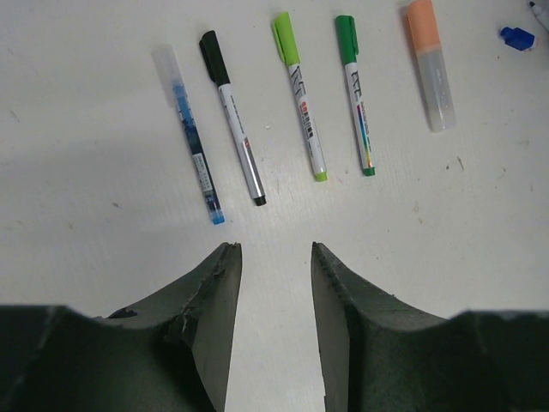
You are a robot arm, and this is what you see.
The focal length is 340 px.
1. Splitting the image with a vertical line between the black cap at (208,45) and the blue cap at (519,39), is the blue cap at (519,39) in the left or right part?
Right.
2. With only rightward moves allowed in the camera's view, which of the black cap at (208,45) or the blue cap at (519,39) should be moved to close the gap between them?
The black cap.
